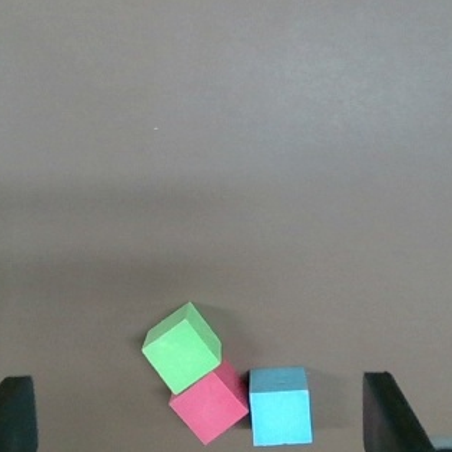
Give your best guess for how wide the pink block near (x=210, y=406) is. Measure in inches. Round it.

approx. 3 inches

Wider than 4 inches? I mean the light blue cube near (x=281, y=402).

nope

